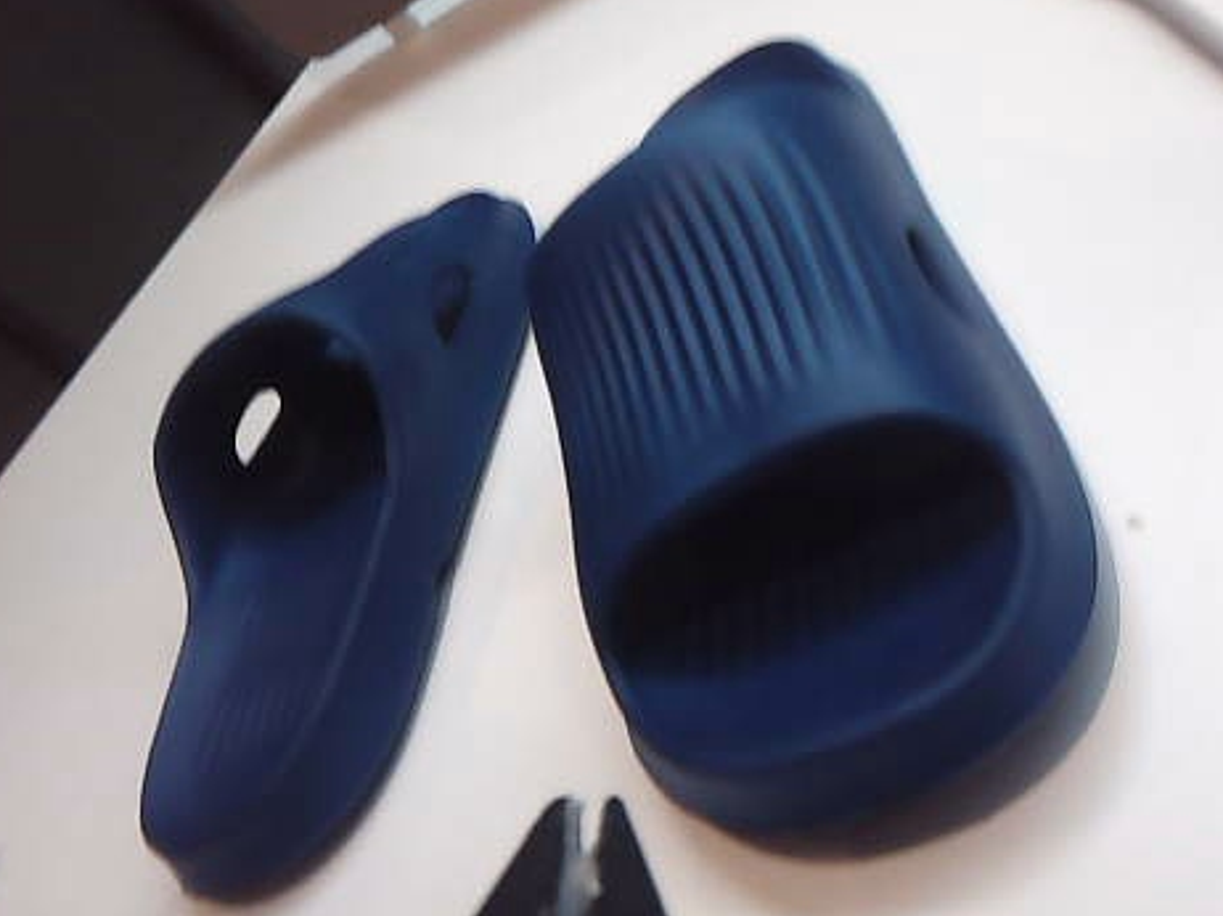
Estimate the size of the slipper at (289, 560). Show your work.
Actual size ≈ 23.1 cm
Edge pixels: (192, 891), (385, 236)
Size in pixels = √((385 − 192)² + (891 − 236)²) = 683 px
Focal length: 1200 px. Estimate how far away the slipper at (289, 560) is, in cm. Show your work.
Distance = focal length × actual size / size in pixels = 1200 × 23.1 / 683 = 40.6 cm
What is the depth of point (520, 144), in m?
0.59
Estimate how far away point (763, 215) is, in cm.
25.1
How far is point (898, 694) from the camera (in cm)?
20.0
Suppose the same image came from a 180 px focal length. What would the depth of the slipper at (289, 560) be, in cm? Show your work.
Distance = focal length × actual size / size in pixels = 180 × 23.1 / 683 = 6.1 cm
